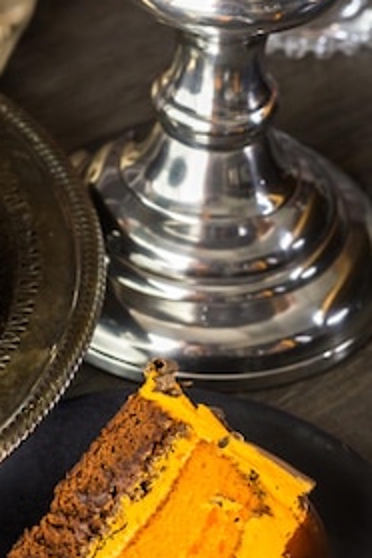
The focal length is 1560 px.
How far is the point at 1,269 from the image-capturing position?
29.3 inches

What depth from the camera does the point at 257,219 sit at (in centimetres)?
83

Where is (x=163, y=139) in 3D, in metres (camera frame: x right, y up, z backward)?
(-0.01, 0.08, -0.85)

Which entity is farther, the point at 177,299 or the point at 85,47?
the point at 85,47

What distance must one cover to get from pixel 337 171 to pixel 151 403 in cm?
32

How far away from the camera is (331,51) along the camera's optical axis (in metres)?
1.06

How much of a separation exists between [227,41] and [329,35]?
29 cm

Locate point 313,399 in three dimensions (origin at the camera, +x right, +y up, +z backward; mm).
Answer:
(66, -62, -814)

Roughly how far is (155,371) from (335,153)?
0.37 metres

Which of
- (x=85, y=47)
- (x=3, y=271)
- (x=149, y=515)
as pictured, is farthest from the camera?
(x=85, y=47)

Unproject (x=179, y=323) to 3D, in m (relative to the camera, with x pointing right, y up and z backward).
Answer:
(0.00, -0.02, -0.81)

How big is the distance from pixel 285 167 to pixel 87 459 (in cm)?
26

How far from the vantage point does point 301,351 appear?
2.69ft

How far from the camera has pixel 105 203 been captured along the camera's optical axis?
0.85 m

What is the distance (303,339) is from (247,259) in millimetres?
51

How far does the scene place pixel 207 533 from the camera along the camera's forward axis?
628mm

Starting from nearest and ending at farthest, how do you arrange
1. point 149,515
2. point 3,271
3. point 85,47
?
1. point 149,515
2. point 3,271
3. point 85,47

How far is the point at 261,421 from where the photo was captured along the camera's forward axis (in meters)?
0.74

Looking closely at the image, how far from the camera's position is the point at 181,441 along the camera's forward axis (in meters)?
0.63

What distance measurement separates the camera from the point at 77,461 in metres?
0.72

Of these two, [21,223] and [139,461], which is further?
[21,223]

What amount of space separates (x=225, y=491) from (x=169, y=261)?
21cm

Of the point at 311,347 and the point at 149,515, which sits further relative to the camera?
the point at 311,347
